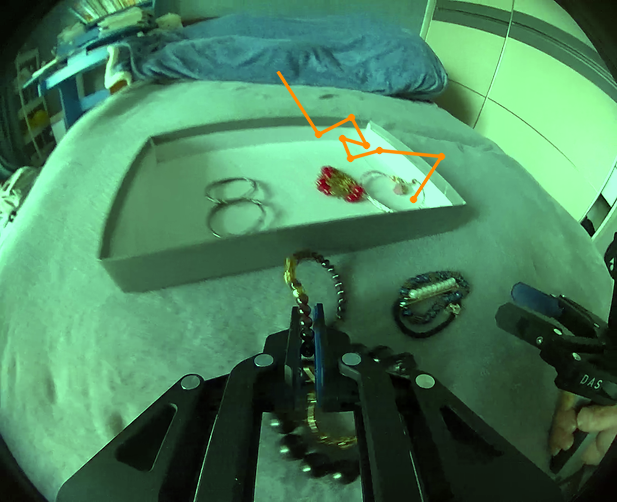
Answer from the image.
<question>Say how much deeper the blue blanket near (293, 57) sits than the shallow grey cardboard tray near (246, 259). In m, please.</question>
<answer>0.495</answer>
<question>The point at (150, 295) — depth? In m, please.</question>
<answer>0.128</answer>
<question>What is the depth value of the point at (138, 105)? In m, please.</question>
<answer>0.389</answer>
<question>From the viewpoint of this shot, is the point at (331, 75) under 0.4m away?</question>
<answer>no</answer>
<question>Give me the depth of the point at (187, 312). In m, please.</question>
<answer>0.127</answer>
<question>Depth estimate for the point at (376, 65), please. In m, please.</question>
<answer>0.676</answer>
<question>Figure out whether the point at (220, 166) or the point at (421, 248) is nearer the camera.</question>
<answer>point at (421, 248)</answer>
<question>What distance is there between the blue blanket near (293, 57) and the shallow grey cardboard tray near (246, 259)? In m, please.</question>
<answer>0.863</answer>
